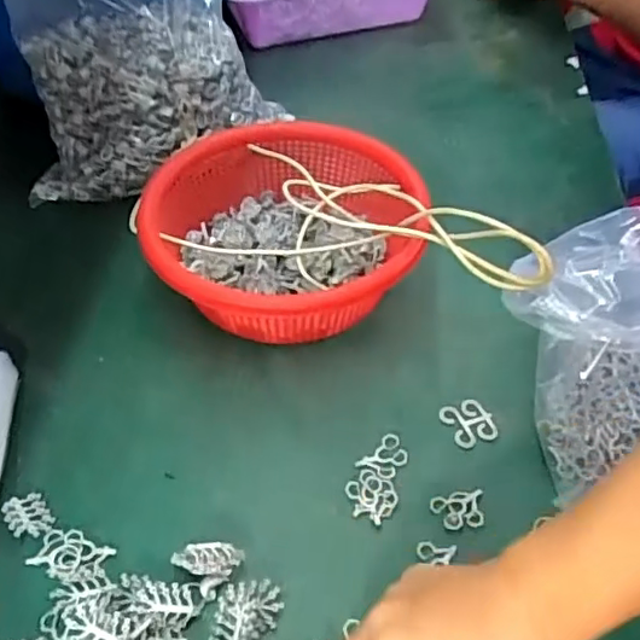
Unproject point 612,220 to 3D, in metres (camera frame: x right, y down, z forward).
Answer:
(0.209, -0.071, 0.493)

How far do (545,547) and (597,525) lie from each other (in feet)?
0.086

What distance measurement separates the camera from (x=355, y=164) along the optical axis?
0.622 metres

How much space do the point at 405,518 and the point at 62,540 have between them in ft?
0.733

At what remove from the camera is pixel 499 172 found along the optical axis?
27.76 inches

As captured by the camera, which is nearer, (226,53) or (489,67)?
(226,53)

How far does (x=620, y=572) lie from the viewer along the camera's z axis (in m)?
0.313

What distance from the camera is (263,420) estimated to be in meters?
0.507

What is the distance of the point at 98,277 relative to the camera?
62.1 centimetres

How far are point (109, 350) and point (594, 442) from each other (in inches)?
14.66

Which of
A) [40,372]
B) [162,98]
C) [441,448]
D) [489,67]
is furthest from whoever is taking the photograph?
[489,67]

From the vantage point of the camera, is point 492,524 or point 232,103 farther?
point 232,103

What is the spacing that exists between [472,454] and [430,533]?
0.226 feet

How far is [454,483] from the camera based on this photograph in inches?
18.57

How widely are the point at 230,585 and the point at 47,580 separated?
117 mm

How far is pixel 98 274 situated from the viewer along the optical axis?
0.624 meters

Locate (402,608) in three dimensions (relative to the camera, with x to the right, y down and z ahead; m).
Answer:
(0.040, 0.140, 0.336)

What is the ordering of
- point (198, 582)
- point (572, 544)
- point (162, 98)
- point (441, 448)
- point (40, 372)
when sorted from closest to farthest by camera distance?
1. point (572, 544)
2. point (198, 582)
3. point (441, 448)
4. point (40, 372)
5. point (162, 98)

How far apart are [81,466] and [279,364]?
16.4 cm

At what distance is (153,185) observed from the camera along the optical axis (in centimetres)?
53.6

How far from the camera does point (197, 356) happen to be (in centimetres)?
54.3

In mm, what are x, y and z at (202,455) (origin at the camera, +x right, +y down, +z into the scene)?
(-84, 97, 489)

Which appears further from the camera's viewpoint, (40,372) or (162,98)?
(162,98)
